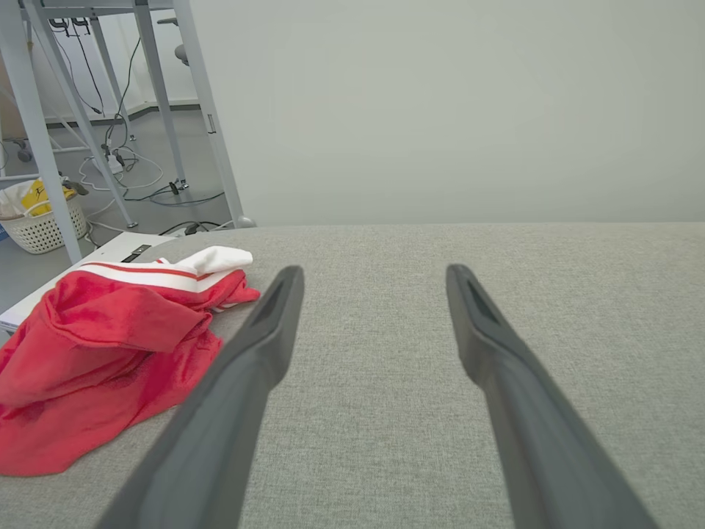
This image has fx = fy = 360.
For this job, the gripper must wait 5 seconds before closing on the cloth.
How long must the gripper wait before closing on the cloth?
5 seconds
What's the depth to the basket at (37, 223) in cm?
114.5cm.
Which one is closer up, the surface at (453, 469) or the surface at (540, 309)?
The surface at (453, 469).
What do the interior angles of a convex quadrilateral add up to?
They add up to 360 degrees.
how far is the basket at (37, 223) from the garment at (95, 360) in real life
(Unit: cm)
127.6cm.
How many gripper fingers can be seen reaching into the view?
There are two gripper fingers in view.
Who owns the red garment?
The photo can't tell me that.
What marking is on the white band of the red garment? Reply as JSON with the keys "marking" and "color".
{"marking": "stripe", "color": "red"}
